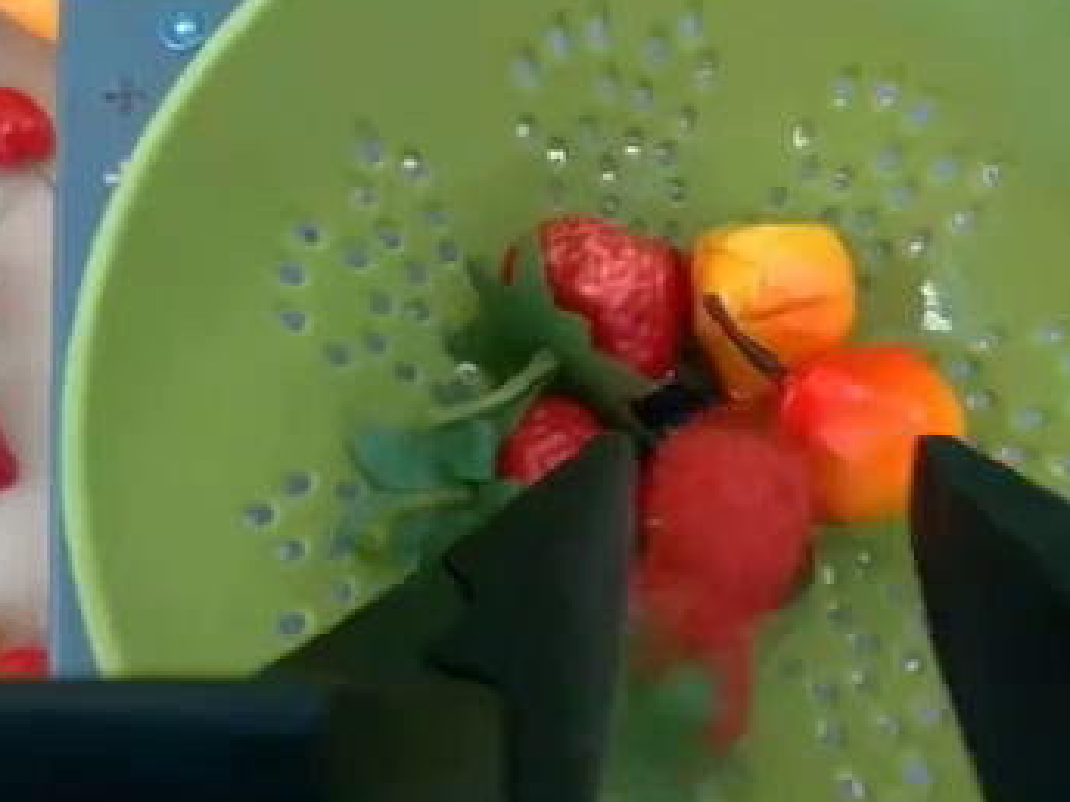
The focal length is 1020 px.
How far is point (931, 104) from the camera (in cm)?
15.7
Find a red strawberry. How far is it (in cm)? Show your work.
Pixel: (620, 284)
Endpoints: (541, 252), (686, 324)
Size in pixels = sqrt((686 - 541)^2 + (324 - 252)^2) = 162 px
True size: about 2.5 cm
Depth = focal length * true size / size in pixels = 1020 * 2.5 / 162 = 15.7 cm
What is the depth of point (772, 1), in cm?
15.1
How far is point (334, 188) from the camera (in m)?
0.14
